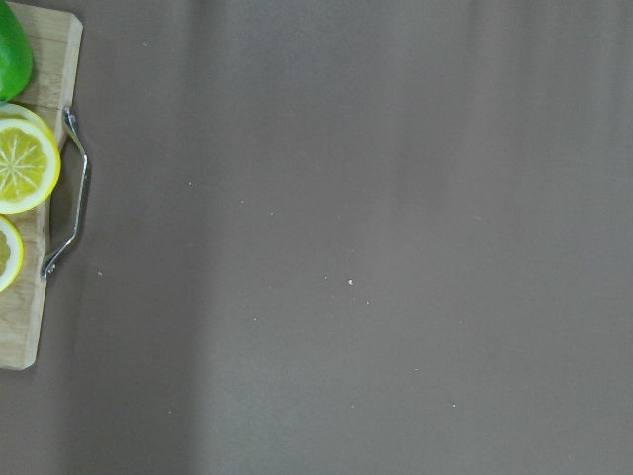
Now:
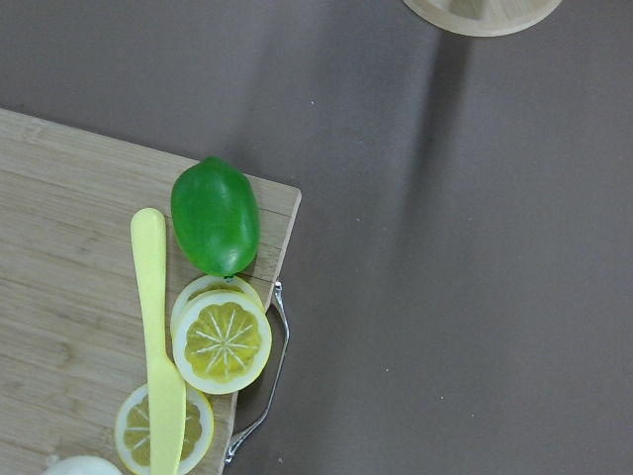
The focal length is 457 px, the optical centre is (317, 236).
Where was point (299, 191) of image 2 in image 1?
[73, 16]
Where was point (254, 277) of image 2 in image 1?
[40, 106]
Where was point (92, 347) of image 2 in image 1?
out of view
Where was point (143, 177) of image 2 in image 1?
out of view
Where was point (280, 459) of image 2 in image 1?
[99, 273]
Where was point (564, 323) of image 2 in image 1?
[348, 122]
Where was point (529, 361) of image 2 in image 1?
[319, 160]
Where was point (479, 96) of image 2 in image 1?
out of view
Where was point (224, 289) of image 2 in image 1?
[3, 117]
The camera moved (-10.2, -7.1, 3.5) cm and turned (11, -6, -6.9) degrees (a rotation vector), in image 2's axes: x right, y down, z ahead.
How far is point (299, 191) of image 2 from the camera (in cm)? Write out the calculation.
Match in image 1: (73, 16)
Lens distortion: small
With the camera's turn undone = (73, 16) rotated by (-11, 6, 6.9) degrees = (166, 102)
Parallax in x = 166 − 299 = -133 px
Pixels from centre = 166 − 317 = -151 px
Depth = (focal length × move right − pixels from centre × move ahead) ÷ parallax = (457 × (-10.2) − (-151) × 3.5) ÷ (-133) = (-4661.4 − (-528.5)) ÷ (-133) = -4132.9 ÷ (-133) = 31.1 cm
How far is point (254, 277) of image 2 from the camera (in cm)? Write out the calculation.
Match in image 1: (40, 106)
Lens distortion: small
With the camera's turn undone = (40, 106) rotated by (-11, 6, 6.9) degrees = (122, 175)
Parallax in x = 122 − 254 = -132 px
Pixels from centre = 122 − 317 = -195 px
Depth = (focal length × move right − pixels from centre × move ahead) ÷ parallax = (457 × (-10.2) − (-195) × 3.5) ÷ (-132) = (-4661.4 − (-682.5)) ÷ (-132) = -3978.9 ÷ (-132) = 30.1 cm
